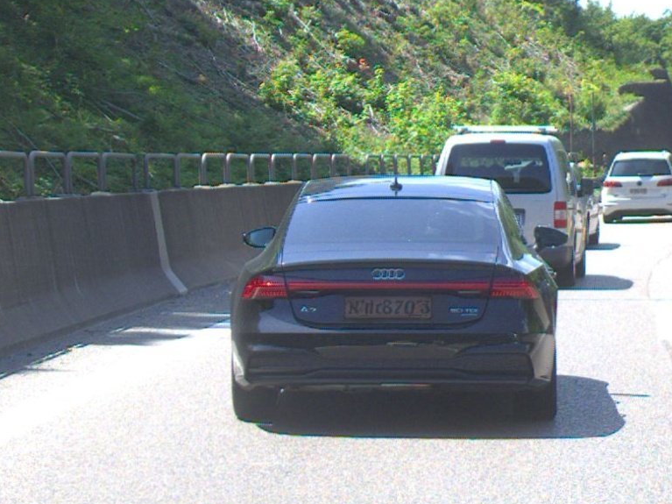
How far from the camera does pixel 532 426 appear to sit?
55.6ft

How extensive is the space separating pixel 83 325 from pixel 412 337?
907 centimetres

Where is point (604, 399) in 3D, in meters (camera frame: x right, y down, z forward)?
(1.68, 0.91, 18.84)

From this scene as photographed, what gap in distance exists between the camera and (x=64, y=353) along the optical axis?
898 inches

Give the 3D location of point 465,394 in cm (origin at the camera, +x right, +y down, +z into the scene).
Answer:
(70, 76, 1619)

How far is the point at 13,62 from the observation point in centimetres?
7674

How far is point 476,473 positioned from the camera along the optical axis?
1456cm

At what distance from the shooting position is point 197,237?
33.2m

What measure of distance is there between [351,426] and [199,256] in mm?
16046

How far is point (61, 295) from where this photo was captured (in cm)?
2477

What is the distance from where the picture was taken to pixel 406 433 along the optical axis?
16.6 meters

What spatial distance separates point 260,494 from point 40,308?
10.7 m

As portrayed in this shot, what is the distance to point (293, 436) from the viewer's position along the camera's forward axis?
16.3 m

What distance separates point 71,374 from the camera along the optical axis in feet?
67.9

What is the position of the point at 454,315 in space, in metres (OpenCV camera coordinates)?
(0.63, 0.34, 16.12)
